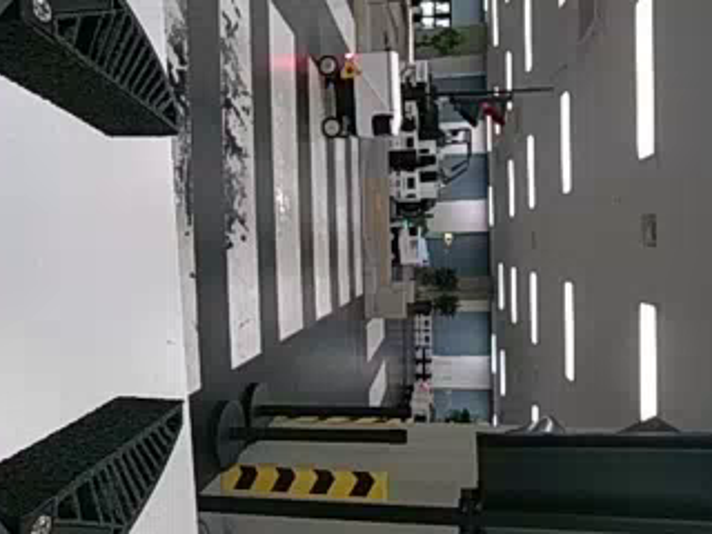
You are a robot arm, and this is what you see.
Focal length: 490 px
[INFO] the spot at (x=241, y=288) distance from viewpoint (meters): 2.63
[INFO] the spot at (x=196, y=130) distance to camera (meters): 2.18
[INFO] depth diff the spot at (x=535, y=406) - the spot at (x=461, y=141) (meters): -3.46
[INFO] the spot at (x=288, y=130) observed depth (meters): 3.48
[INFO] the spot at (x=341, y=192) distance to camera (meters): 5.25
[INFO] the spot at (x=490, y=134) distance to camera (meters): 11.45
